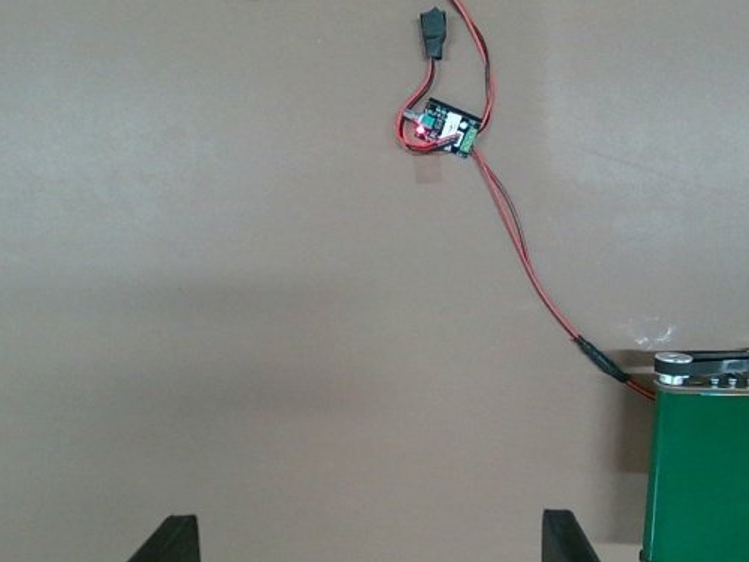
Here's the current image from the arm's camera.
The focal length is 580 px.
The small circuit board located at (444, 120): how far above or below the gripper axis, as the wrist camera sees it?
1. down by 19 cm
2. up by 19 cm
2
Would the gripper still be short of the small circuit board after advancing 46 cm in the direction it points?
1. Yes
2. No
2
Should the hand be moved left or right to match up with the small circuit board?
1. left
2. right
2
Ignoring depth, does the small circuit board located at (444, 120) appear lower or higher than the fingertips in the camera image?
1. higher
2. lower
1
